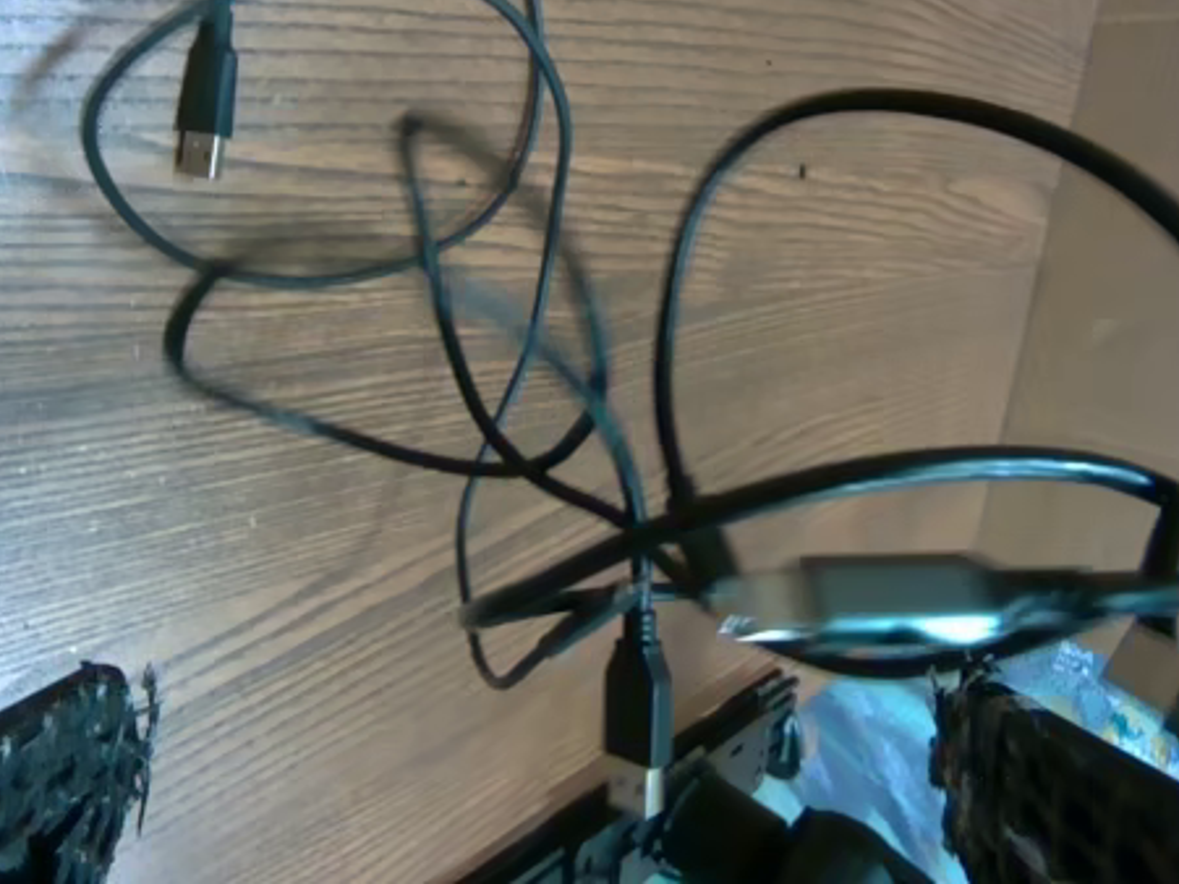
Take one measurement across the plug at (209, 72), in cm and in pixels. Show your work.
Actual size ≈ 4.8 cm
Edges: (198, 175), (215, 17)
Size in the image = √((215 - 198)² + (175 - 17)²) = 159 px
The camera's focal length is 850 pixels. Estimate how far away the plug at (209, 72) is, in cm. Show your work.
Distance from the camera = focal length × actual size / size in the image = 850 × 4.8 / 159 = 25.7 cm
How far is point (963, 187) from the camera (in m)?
0.662
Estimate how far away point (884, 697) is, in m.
1.061
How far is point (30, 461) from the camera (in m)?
0.251
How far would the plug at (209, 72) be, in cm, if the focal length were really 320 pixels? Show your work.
Distance from the camera = focal length × actual size / size in the image = 320 × 4.8 / 159 = 9.7 cm
